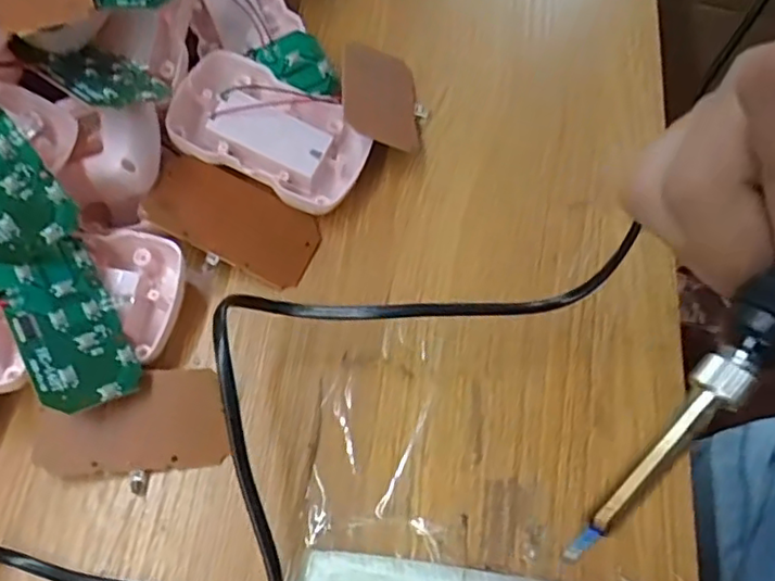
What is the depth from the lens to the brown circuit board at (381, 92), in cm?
31.9
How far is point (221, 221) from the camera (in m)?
0.290
